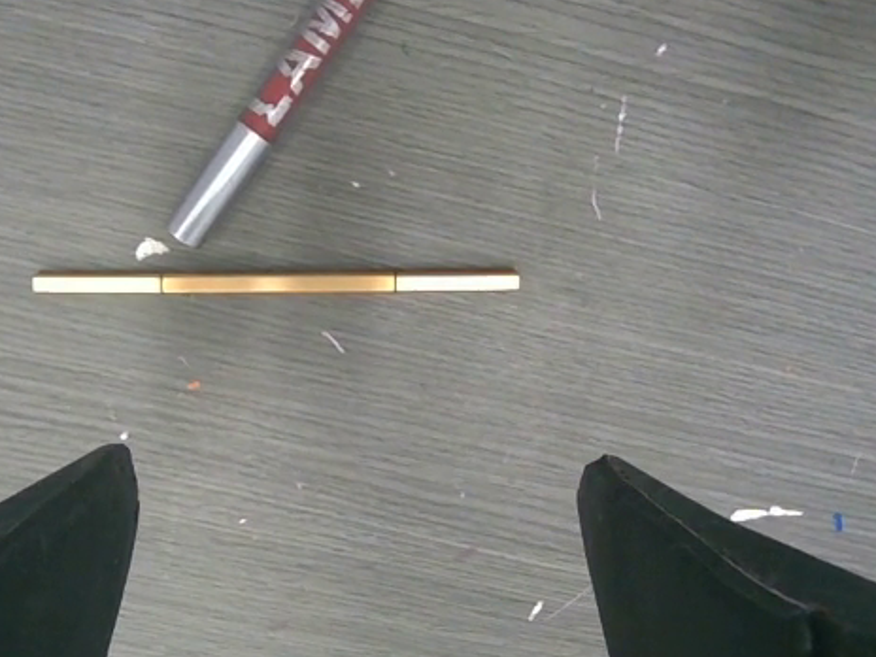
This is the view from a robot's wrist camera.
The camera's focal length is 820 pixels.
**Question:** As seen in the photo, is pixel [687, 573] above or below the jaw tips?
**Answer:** Below

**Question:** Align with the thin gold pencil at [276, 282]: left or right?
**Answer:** Left

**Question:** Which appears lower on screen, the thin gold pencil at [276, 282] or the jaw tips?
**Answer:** The jaw tips

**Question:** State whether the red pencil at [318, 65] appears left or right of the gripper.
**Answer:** Left

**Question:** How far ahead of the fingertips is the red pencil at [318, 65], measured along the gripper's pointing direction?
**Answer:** 5.5 in

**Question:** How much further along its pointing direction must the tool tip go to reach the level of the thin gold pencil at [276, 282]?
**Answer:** 4.1 in

